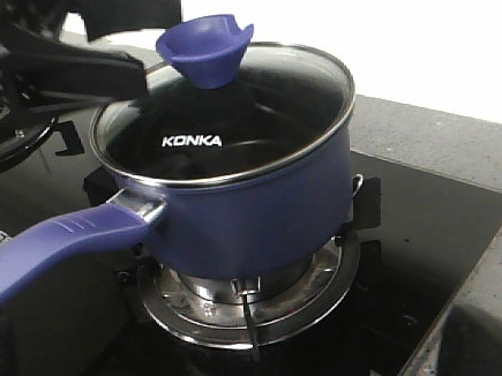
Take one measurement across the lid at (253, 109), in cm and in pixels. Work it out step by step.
True size ≈ 16.4 cm
Opposite edges: (94, 147), (352, 86)
Size in the image = √((352 − 94)² + (147 − 86)²) = 265 px
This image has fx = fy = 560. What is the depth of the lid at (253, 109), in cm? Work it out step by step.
Depth = focal length × true size ÷ size in the image = 560 × 16.4 ÷ 265 = 34.7 cm
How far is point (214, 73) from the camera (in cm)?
34.0
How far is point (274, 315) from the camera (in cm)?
39.6
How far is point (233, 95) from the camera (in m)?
0.353
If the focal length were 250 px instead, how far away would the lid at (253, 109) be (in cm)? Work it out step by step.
Depth = focal length × true size ÷ size in the image = 250 × 16.4 ÷ 265 = 15.5 cm
